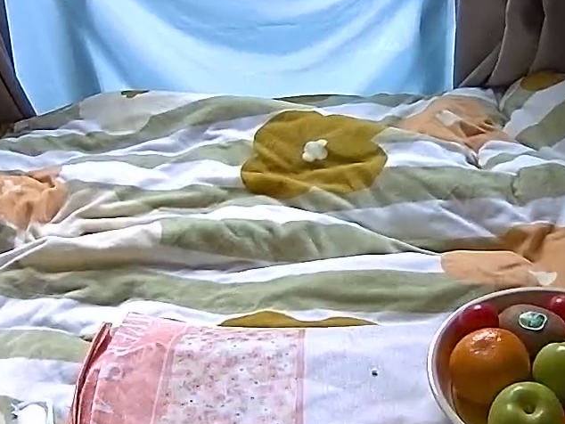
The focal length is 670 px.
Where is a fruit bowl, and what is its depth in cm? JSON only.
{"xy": [446, 338], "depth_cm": 50.8}
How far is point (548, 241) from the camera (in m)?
0.990
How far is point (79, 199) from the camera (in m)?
1.083
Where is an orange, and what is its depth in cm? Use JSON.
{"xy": [491, 357], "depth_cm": 46.2}
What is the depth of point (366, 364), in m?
0.531
